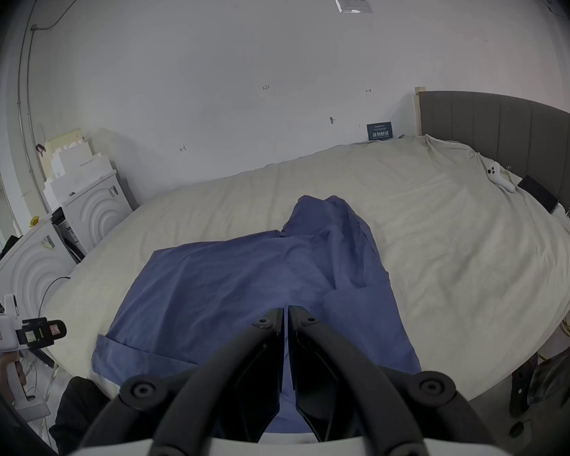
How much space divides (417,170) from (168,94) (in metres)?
1.45

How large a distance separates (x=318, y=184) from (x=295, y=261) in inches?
15.18

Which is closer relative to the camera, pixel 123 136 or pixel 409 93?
pixel 409 93

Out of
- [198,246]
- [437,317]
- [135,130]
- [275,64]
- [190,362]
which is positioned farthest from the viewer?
[135,130]

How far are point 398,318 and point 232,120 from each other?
1.26 metres

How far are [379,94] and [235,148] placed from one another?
985 millimetres

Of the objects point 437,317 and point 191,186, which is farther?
point 191,186

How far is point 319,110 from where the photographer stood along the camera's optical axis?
104.5cm

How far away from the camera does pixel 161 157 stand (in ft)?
3.91

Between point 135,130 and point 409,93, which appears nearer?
point 409,93

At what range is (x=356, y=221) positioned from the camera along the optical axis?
0.41 m

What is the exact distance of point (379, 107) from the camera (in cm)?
100.6

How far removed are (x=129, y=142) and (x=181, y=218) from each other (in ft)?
3.38

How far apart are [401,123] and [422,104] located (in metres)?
0.21

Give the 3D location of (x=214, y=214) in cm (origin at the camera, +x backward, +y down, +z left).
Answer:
(-67.9, -4.9, 25.1)

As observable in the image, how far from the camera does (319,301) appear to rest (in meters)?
0.29

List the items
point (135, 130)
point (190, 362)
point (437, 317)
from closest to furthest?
point (437, 317), point (190, 362), point (135, 130)

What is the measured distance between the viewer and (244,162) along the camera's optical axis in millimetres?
1219

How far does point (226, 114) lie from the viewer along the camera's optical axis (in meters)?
1.06

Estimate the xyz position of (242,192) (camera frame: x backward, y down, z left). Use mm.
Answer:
(-799, -146, 175)

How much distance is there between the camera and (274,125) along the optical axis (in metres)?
1.10

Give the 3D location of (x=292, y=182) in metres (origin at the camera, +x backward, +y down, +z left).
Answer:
(-0.765, -0.181, -0.030)

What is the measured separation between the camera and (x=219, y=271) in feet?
1.34
